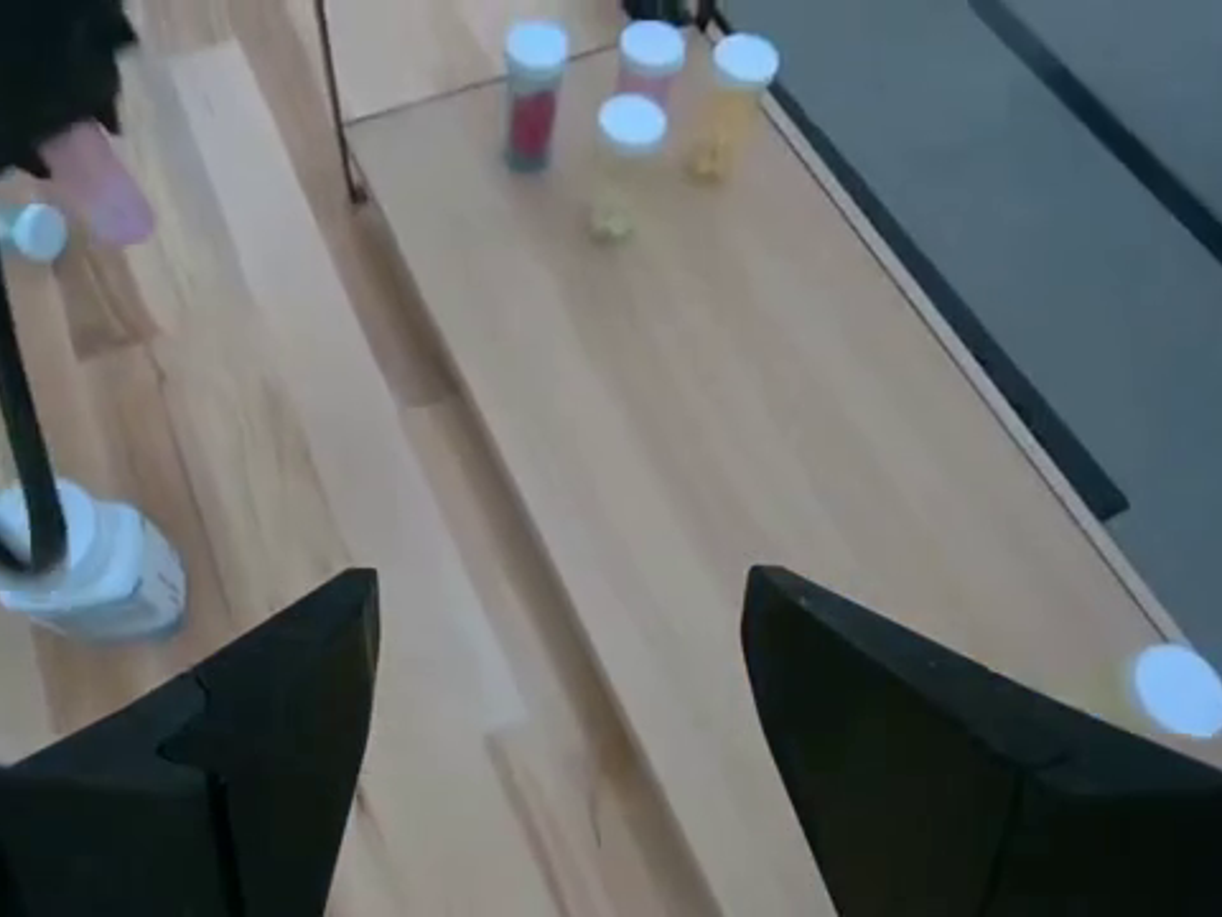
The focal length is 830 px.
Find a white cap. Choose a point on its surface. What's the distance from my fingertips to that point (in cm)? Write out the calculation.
Where the fingertips would meet: at (574, 604), depth ≈ 10.9 cm
White cap: at (627, 115), depth ≈ 32.1 cm
Ahead = object depth − fingertip depth = 32.1 − 10.9 = 21.2 cm
Right of the fingertips ≈ 4.1 cm
Down from the fingertips ≈ -15.4 cm
Distance = √(ahead² + right² + down²) = √(21.2² + 4.1² + (-15.4)²) = 26.5 cm
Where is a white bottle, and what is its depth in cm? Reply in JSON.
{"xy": [108, 599], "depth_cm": 28.6}
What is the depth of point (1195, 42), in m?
1.702
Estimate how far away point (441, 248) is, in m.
0.370
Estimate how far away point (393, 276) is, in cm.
41.8
